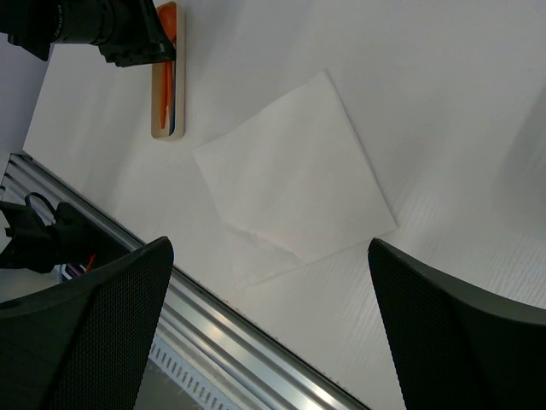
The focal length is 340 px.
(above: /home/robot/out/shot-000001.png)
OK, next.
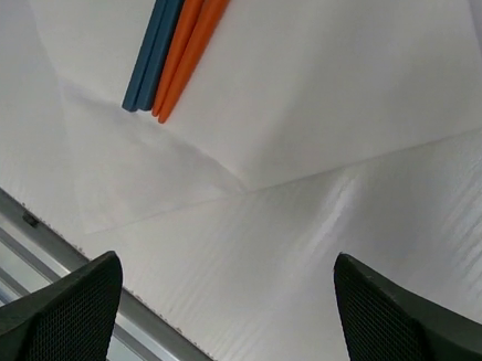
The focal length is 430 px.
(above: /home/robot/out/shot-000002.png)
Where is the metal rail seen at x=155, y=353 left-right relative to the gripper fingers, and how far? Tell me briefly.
Should be 45 mm left.
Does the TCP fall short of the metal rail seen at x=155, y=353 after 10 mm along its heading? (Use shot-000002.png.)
yep
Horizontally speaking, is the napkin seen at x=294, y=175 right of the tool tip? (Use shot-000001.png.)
yep
